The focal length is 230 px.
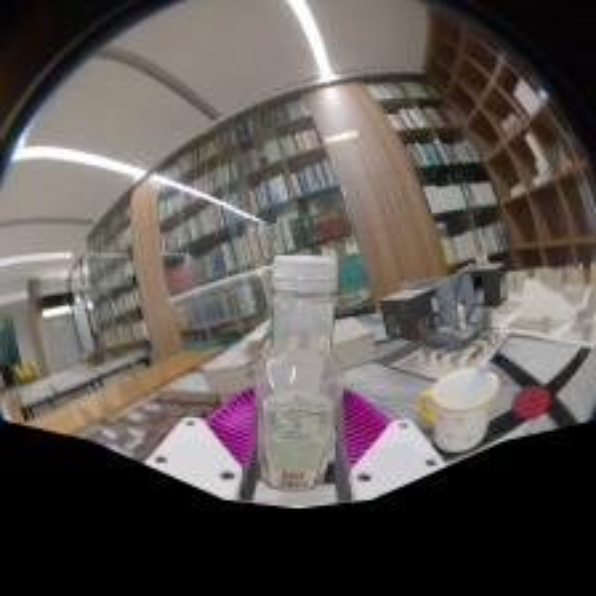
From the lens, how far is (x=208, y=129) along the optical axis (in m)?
2.226

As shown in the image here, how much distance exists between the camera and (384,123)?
1.773 m

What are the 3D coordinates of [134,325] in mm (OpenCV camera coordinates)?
(-2517, 439, 2896)

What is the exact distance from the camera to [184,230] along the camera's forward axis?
2461 mm

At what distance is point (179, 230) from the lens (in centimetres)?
248.1

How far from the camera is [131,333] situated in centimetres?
293.4

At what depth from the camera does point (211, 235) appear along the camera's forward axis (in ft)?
7.806

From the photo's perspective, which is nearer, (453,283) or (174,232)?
(453,283)

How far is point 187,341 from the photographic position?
8.615 ft

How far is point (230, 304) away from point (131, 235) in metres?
2.061

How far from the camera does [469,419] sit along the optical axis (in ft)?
0.617

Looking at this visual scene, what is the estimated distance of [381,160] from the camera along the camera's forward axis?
1847mm

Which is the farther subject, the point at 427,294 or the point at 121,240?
the point at 121,240

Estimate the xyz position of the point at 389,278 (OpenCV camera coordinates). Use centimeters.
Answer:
(80.8, -17.1, 195.0)

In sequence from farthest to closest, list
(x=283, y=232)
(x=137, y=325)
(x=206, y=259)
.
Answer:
(x=137, y=325) → (x=206, y=259) → (x=283, y=232)

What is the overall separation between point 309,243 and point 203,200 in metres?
1.367

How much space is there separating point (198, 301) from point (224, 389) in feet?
6.821

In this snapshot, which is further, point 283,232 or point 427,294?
point 283,232

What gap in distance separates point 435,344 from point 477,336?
12.4 centimetres

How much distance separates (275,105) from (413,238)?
2205 millimetres

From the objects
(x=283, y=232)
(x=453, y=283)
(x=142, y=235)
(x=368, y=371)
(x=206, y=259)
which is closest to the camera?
(x=453, y=283)

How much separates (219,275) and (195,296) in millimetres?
430

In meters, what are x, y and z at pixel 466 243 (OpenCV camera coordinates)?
(1.593, -0.509, 1.726)
